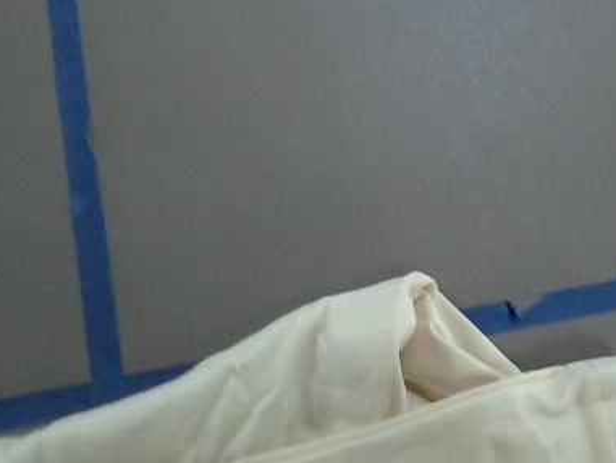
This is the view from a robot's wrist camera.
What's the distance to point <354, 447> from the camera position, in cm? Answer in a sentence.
From where the picture was taken, point <354, 447> is about 20.8 cm away.
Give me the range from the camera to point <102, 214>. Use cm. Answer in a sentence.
The estimated depth of point <102, 214> from the camera is 24.9 cm.
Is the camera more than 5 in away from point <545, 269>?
yes
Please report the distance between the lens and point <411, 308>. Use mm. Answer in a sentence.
Seen from the camera, point <411, 308> lies at a depth of 219 mm.
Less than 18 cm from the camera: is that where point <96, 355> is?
no
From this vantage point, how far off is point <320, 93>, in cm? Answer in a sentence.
The depth of point <320, 93> is 25.7 cm.
